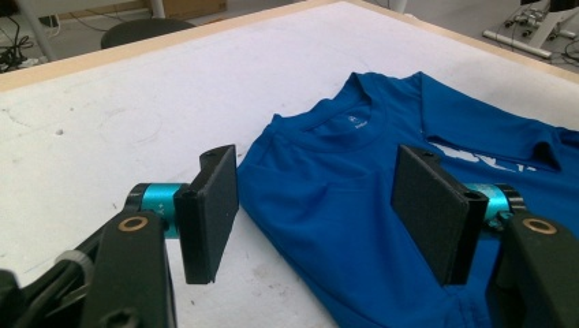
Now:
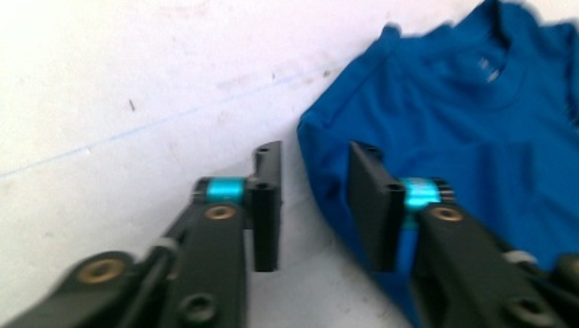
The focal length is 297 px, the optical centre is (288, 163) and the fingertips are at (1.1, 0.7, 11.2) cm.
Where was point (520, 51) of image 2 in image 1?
[380, 103]
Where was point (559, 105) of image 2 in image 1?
[415, 131]
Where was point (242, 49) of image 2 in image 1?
[182, 155]
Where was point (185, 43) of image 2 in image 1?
[144, 161]
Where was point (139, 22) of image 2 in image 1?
[114, 155]
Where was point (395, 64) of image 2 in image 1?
[280, 138]
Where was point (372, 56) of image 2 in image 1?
[264, 137]
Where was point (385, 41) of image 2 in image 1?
[272, 125]
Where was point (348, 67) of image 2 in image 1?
[251, 148]
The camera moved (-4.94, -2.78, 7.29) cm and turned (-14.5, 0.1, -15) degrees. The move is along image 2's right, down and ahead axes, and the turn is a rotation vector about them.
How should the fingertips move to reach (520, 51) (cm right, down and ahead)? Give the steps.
Match in image 1: (380, 103)
Lens distortion: small
With the camera's turn undone = (380, 103) rotated by (14.5, -0.1, 15) degrees = (410, 49)
Disparity in x = 410 - 520 = -110 px
Pixels from centre = 410 - 288 = 122 px
Depth = (focal length × move right - pixels from centre × move ahead) / disparity = (297 × (-4.94) - 122 × 7.29) / (-110) = (-1467.18 - 889.38) / (-110) = -2356.56 / (-110) = 21.4 cm
Right of the camera ≈ 17.0 cm
Down from the camera ≈ -8.2 cm
From the fingertips = (right, down, depth) - fingertips = (17.0, -8.2, 21.4) - (1.1, 0.7, 11.2) = (15.9, -8.9, 10.2) cm
Is that point where the fingertips would close? no
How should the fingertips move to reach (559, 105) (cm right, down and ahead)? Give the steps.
Match in image 1: (415, 131)
Lens distortion: small
With the camera's turn undone = (415, 131) rotated by (14.5, -0.1, 15) degrees = (435, 89)
Disparity in x = 435 - 559 = -124 px
Pixels from centre = 435 - 288 = 147 px
Depth = (focal length × move right - pixels from centre × move ahead) / disparity = (297 × (-4.94) - 147 × 7.29) / (-124) = (-1467.18 - 1071.63) / (-124) = -2538.81 / (-124) = 20.5 cm
Right of the camera ≈ 18.9 cm
Down from the camera ≈ -4.0 cm
From the fingertips = (right, down, depth) - fingertips = (18.9, -4.0, 20.5) - (1.1, 0.7, 11.2) = (17.8, -4.7, 9.3) cm
Is that point where the fingertips would close? no
